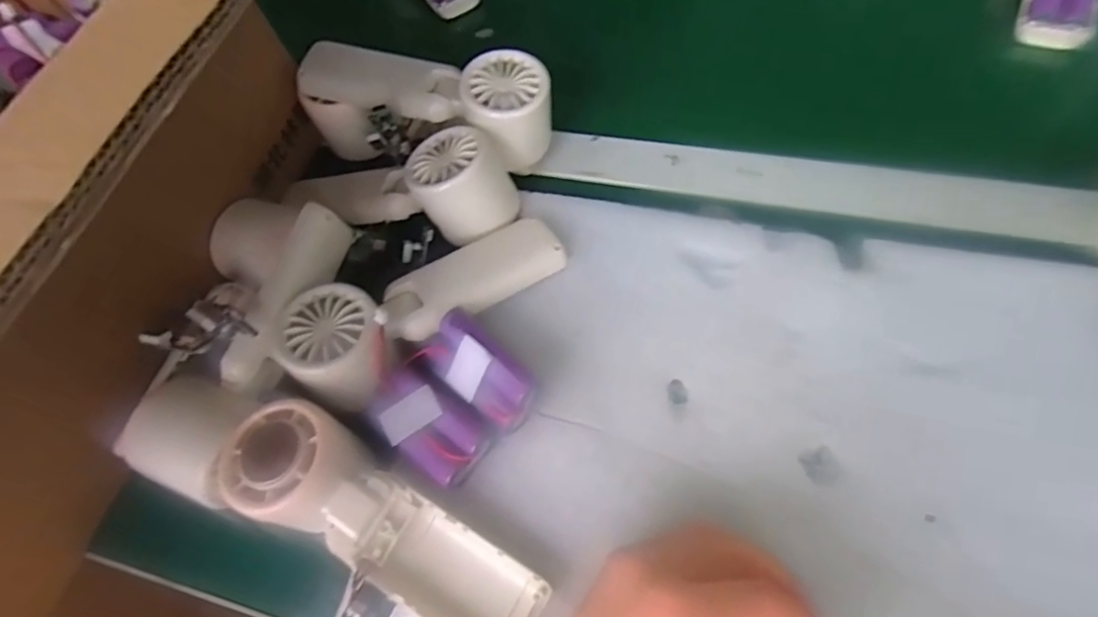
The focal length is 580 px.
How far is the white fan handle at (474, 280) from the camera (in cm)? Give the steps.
Endpoints: (386, 326), (559, 240)
Real span: about 11.2 cm
Span in pixels = sqrt((559 - 386)^2 + (326 - 240)^2) = 193 px
Depth = focal length * real span / span in pixels = 580 * 11.2 / 193 = 33.7 cm
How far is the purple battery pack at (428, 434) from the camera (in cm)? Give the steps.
Endpoints: (379, 389), (474, 464)
Real span: about 6.3 cm
Span in pixels = sqrt((474 - 379)^2 + (464 - 389)^2) = 121 px
Depth = focal length * real span / span in pixels = 580 * 6.3 / 121 = 30.2 cm
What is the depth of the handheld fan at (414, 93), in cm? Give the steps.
Endpoints: (299, 99), (551, 109)
Real span: about 16.5 cm
Span in pixels = sqrt((551 - 299)^2 + (109 - 99)^2) = 252 px
Depth = focal length * real span / span in pixels = 580 * 16.5 / 252 = 38.0 cm
